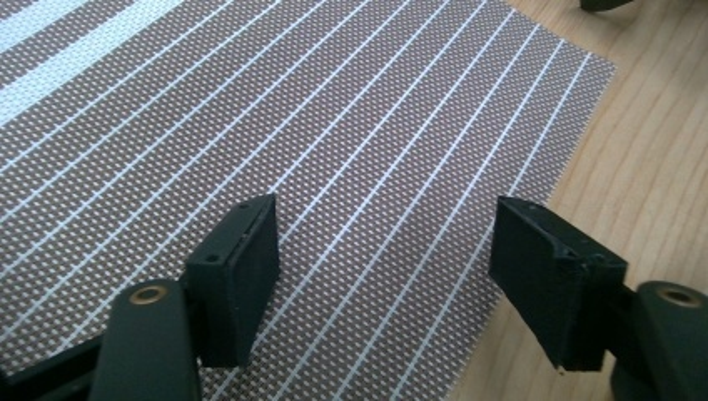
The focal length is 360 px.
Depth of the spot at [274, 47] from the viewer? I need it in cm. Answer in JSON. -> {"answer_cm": 13.5}
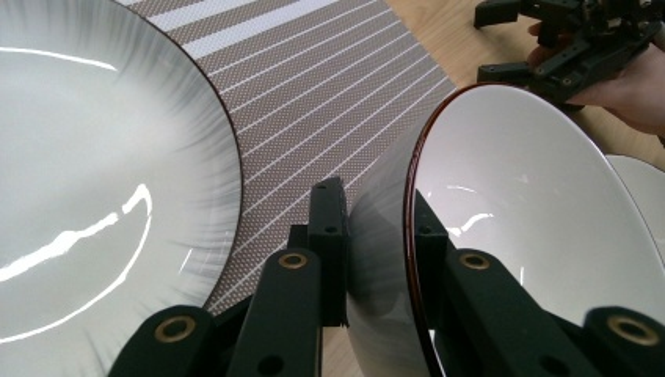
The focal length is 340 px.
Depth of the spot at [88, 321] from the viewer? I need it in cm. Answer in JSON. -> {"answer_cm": 13.4}
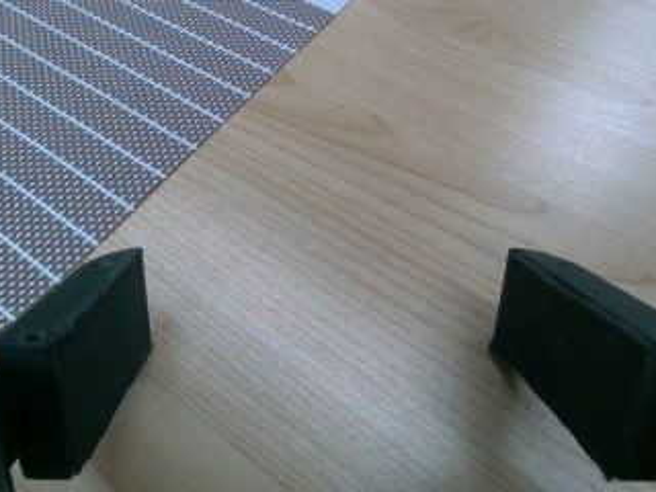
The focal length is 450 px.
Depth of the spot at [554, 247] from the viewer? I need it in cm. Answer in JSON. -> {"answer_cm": 11.7}
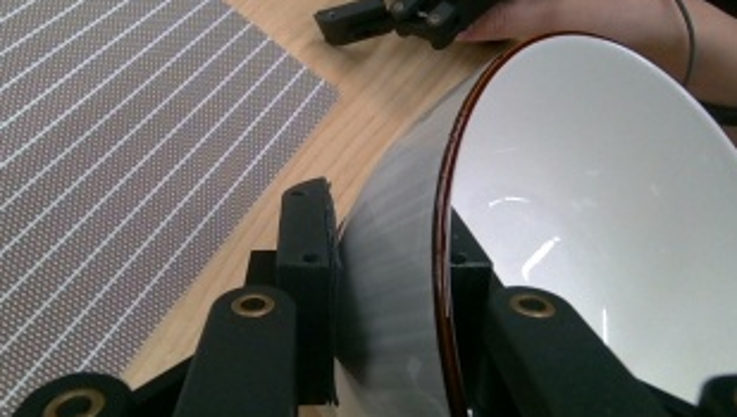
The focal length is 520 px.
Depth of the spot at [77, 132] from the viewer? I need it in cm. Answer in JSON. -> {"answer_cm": 21.2}
